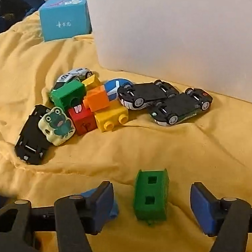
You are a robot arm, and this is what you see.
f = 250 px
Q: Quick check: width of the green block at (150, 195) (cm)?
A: About 2.3 centimeters.
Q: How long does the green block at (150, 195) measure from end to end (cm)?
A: About 3.8 centimeters.
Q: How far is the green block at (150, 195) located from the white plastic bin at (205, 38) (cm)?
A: About 15.3 centimeters.
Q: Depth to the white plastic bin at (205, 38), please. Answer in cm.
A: About 22.4 centimeters.
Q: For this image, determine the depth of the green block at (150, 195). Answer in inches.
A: About 6.5 inches.
